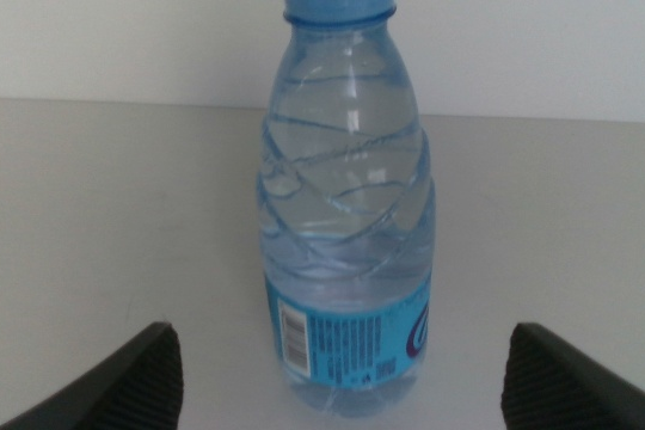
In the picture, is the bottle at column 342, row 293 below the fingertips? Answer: No
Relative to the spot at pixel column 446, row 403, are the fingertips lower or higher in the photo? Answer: Higher
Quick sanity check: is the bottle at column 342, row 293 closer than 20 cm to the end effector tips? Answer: Yes
